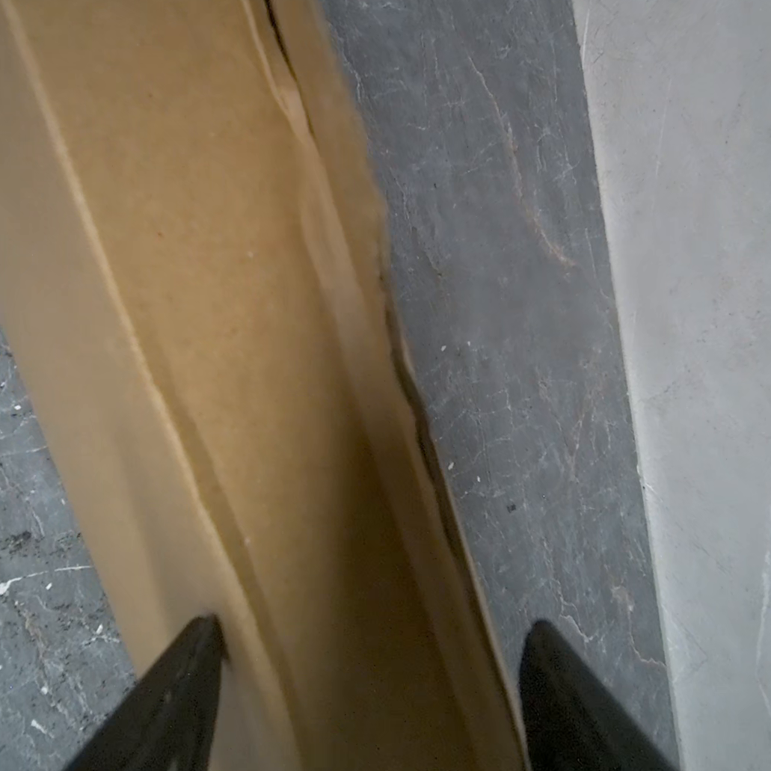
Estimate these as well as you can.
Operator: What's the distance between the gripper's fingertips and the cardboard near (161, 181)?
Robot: Approximately 83 millimetres
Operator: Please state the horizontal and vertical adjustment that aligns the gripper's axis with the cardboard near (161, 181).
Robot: Left 31 millimetres; up 75 millimetres
